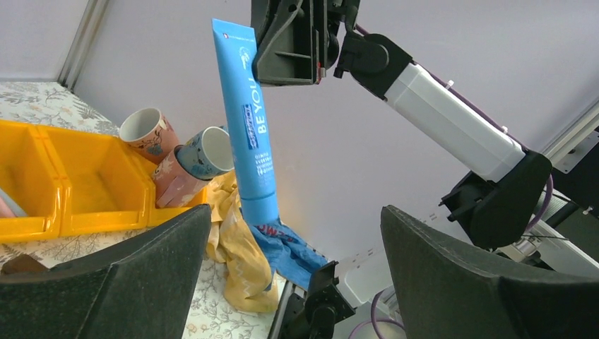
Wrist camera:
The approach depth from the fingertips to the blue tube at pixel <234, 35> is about 12.8 centimetres.
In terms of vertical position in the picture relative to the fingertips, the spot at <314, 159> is further up.
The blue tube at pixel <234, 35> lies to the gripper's left.
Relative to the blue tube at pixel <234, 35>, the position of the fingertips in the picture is lower.
